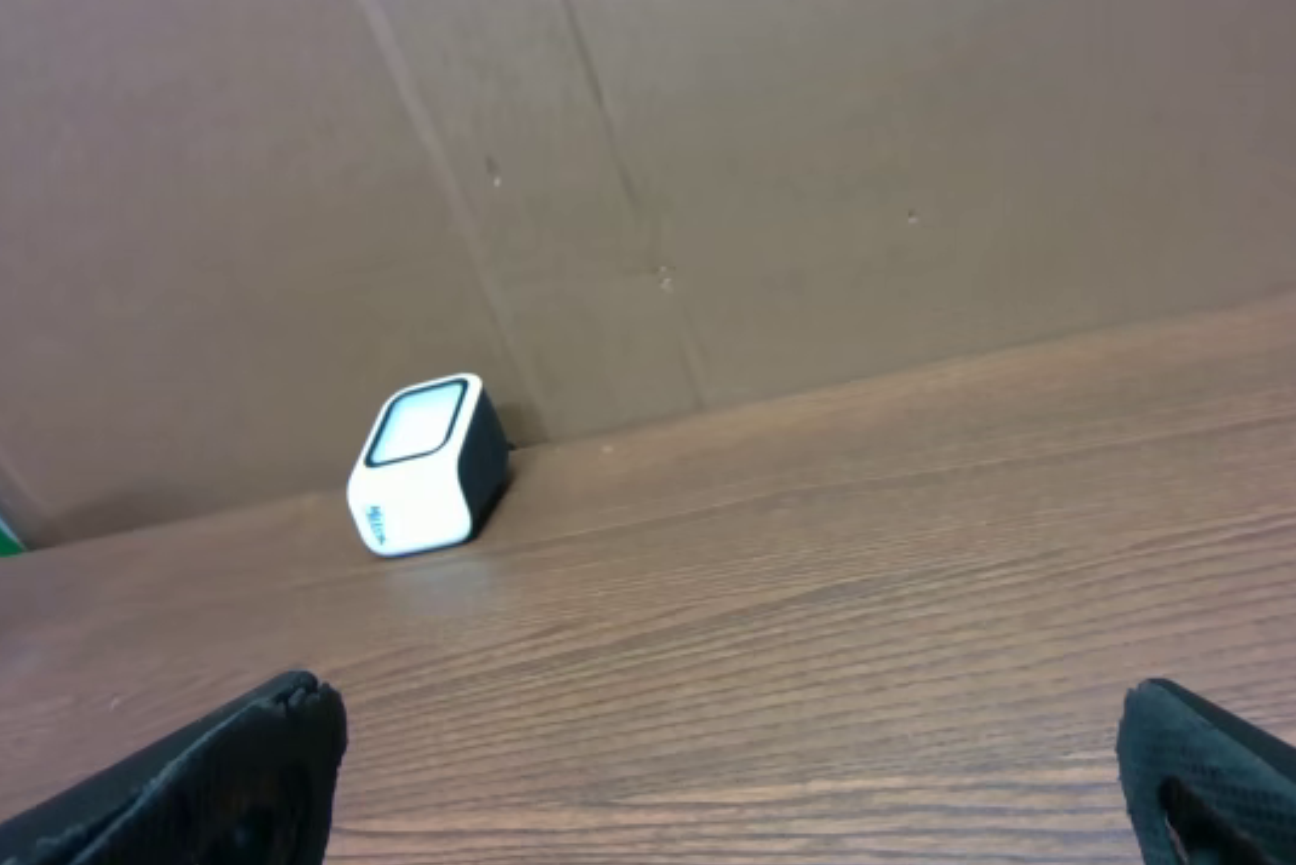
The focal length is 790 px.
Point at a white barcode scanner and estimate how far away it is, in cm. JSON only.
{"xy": [427, 478], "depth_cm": 54.7}
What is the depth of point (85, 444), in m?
0.800
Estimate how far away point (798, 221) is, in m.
0.582
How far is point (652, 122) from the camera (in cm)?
56.4
